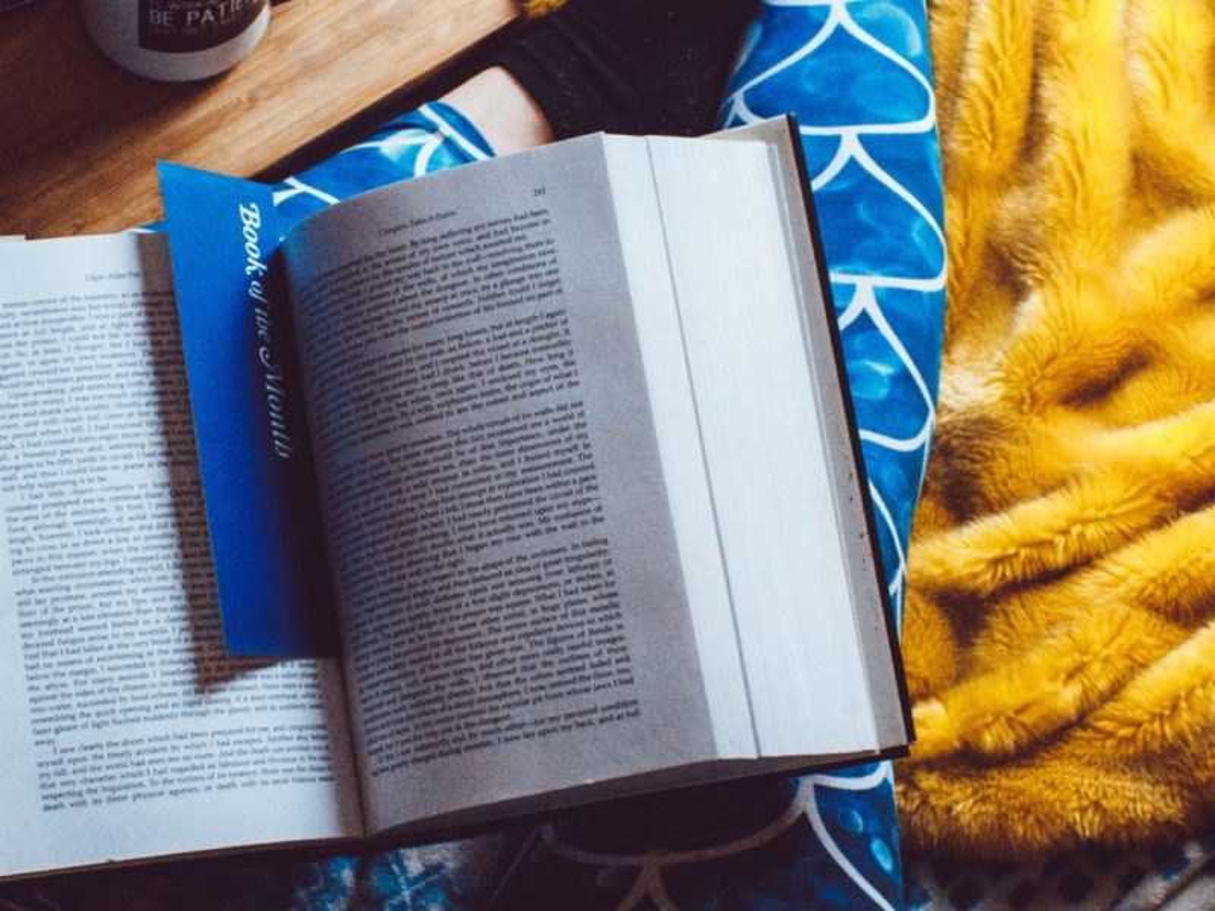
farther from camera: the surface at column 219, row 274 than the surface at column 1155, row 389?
No

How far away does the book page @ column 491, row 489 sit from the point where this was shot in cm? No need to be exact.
74 cm

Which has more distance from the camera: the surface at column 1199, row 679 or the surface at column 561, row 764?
The surface at column 1199, row 679

